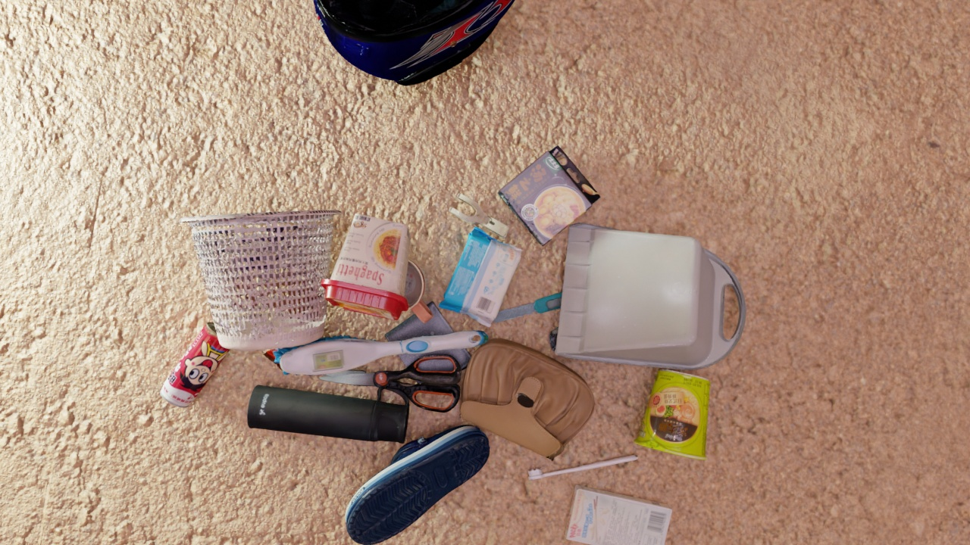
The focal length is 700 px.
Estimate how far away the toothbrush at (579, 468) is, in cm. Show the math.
Edges: (527, 475), (637, 459)
True size across the line of sight: about 17.8 cm
Size in pixels = sqrt((637 - 527)^2 + (475 - 459)^2) = 111 px
Distance from the camera = focal length * true size / size in pixels = 700 * 17.8 / 111 = 112.3 cm
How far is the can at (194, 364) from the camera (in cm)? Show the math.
Edges: (214, 326), (163, 398)
True size across the line of sight: about 14.0 cm
Size in pixels = sqrt((214 - 163)^2 + (398 - 326)^2) = 88 px
Distance from the camera = focal length * true size / size in pixels = 700 * 14.0 / 88 = 111.4 cm
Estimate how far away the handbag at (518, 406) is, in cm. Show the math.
Edges: (465, 370), (587, 422)
True size across the line of sight: about 20.5 cm
Size in pixels = sqrt((587 - 465)^2 + (422 - 370)^2) = 133 px
Distance from the camera = focal length * true size / size in pixels = 700 * 20.5 / 133 = 107.9 cm
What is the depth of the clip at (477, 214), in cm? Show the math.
Edges: (457, 197), (508, 232)
True size across the line of sight: about 9.8 cm
Size in pixels = sqrt((508 - 457)^2 + (232 - 197)^2) = 62 px
Distance from the camera = focal length * true size / size in pixels = 700 * 9.8 / 62 = 110.6 cm
